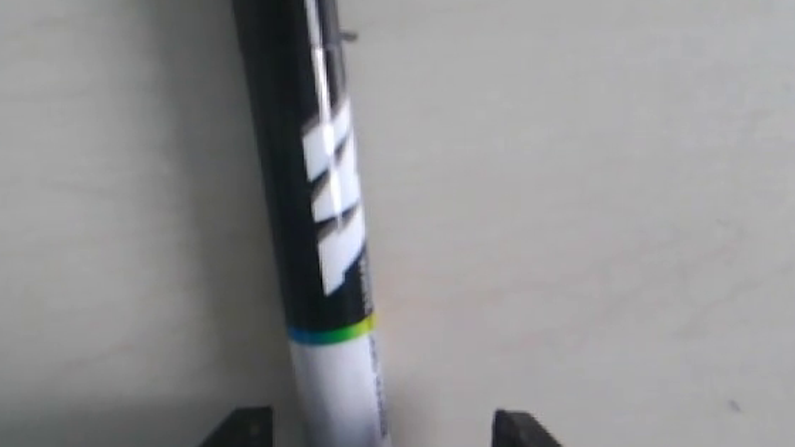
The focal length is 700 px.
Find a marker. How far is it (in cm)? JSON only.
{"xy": [286, 9], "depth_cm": 9.5}
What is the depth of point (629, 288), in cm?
12.6
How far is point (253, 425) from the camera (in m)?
0.11
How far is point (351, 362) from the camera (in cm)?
11.2
